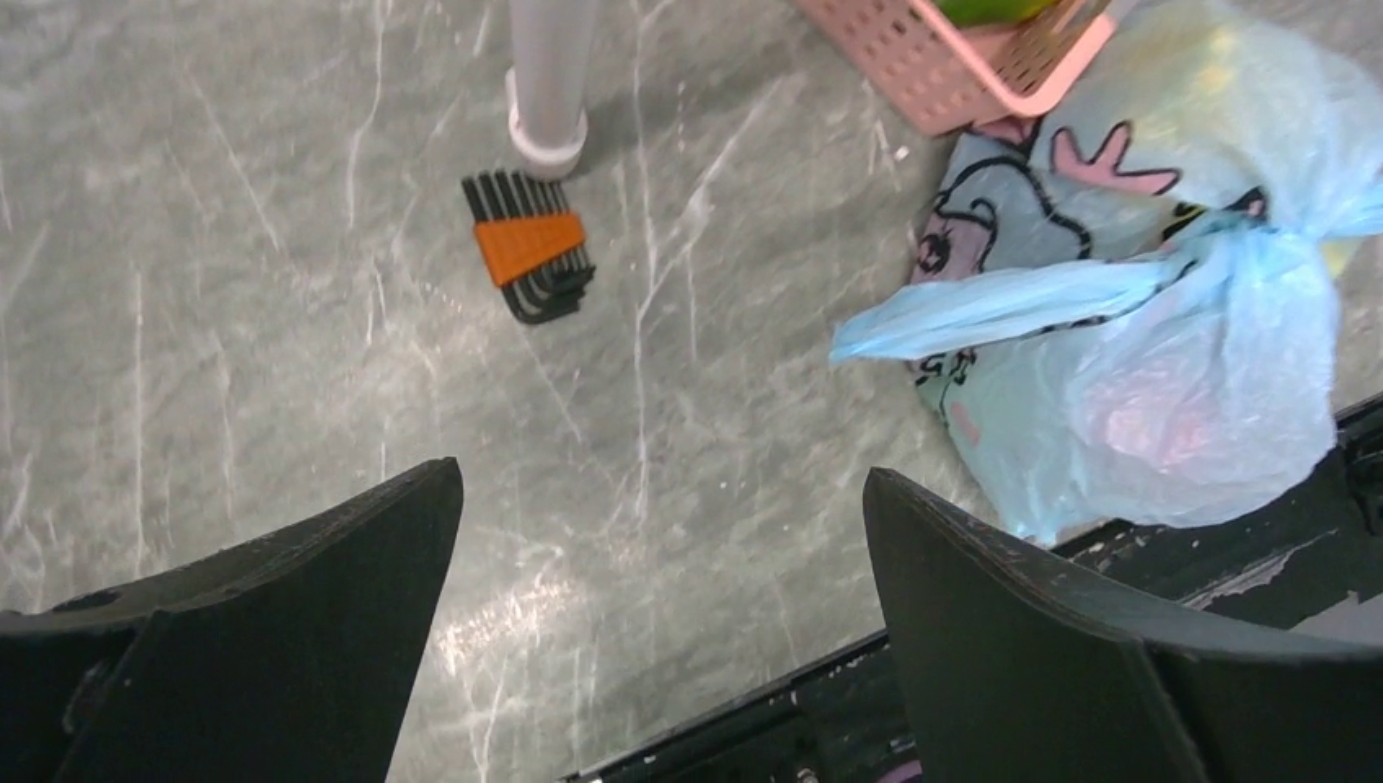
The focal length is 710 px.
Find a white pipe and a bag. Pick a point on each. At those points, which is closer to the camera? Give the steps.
White pipe: pixel (547, 98), depth ≈ 25.5 cm
Bag: pixel (1142, 376), depth ≈ 28.7 cm
Depths: 25.5 < 28.7
Closer to the camera: white pipe
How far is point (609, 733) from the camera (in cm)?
38.1
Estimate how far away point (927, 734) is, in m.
0.11
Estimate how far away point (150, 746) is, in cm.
6.5
